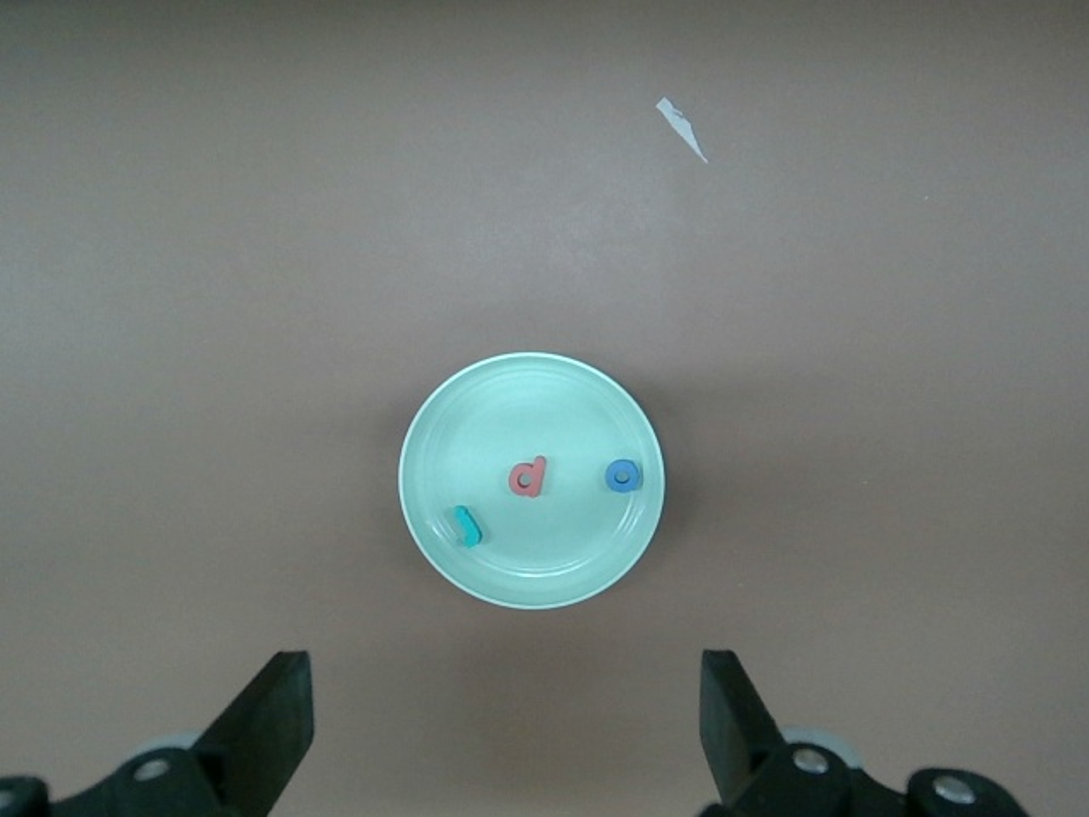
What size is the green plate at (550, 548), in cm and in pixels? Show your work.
True size ≈ 19.6 cm
Edge pixels: (439, 388), (624, 573)
Size in the image = √((624 - 439)² + (573 - 388)²) = 262 px
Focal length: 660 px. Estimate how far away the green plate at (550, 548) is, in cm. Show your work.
Depth = focal length × true size / size in the image = 660 × 19.6 / 262 = 49.4 cm
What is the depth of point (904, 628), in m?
0.519
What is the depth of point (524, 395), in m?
0.498
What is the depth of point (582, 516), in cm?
51.0
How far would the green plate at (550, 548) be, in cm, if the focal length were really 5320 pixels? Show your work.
Depth = focal length × true size / size in the image = 5320 × 19.6 / 262 = 398.0 cm
